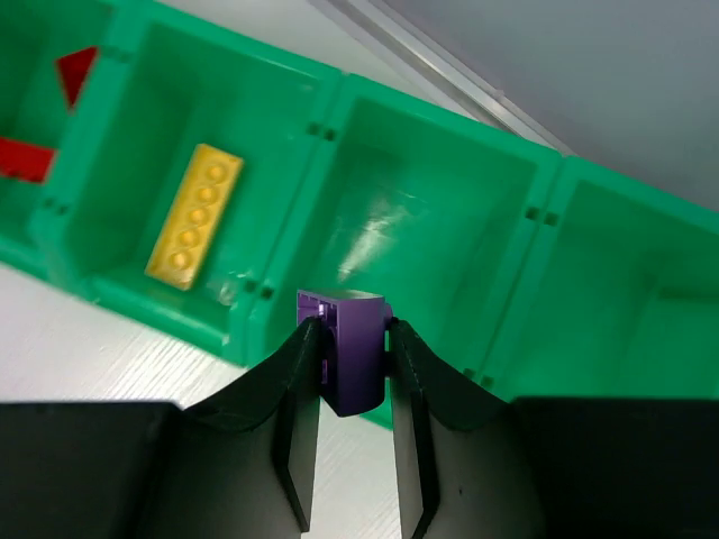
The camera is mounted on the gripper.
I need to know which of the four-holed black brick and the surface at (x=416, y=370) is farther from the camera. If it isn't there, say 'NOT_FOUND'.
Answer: NOT_FOUND
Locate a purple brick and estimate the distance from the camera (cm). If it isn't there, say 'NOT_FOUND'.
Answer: (x=351, y=364), 12.3 cm
